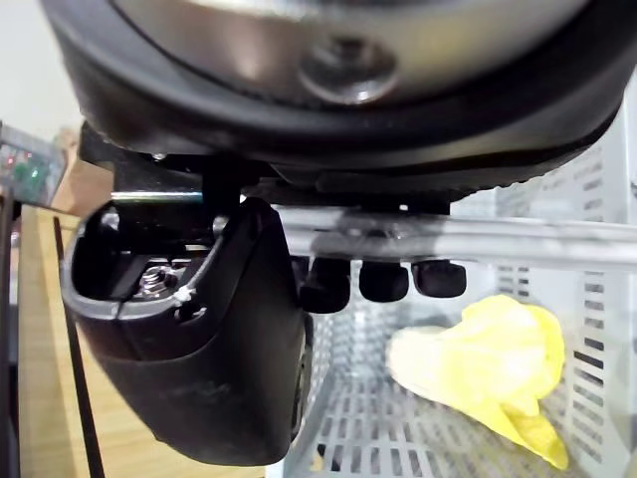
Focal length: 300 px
* **d(the surface at x=572, y=20, the surface at x=483, y=225) (centimeters):** 6.6
* **line length the surface at x=404, y=244 to the surface at x=64, y=382 (centimeters):** 54.4
* **the surface at x=265, y=359 to the surface at x=82, y=357 dist (centimeters):** 57.4
* **depth order the surface at x=613, y=314 vs the surface at x=265, y=359 - farther:** surface at x=613, y=314
* **distance camera to the surface at x=404, y=244 (centimeters):** 10.4
* **measured depth of the surface at x=572, y=20 (centimeters):** 4.0
* **closest between the surface at x=64, y=382 and the surface at x=483, y=225:** surface at x=483, y=225
* **distance from camera to the surface at x=82, y=357 (centimeters):** 47.8
